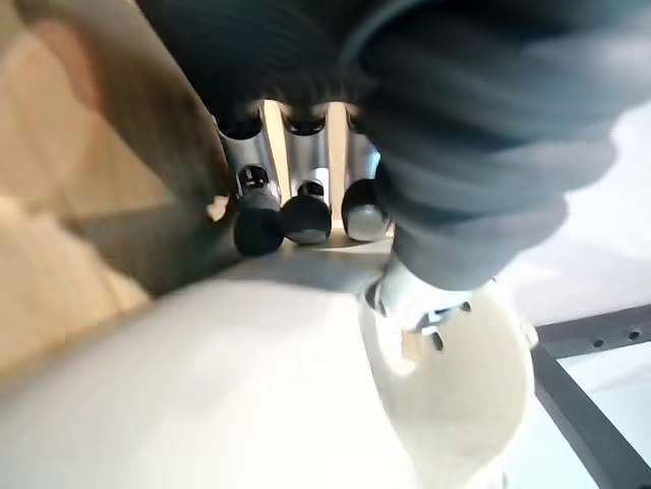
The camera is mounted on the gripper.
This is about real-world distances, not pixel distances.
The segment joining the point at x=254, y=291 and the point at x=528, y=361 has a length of 0.075 meters.
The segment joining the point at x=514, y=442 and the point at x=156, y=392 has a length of 0.086 meters.
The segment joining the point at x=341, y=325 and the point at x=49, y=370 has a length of 0.055 meters.
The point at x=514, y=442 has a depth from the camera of 0.080 meters.
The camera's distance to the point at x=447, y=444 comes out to 0.084 meters.
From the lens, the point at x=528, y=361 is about 0.084 meters away.
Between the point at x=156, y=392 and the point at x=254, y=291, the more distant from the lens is the point at x=254, y=291.
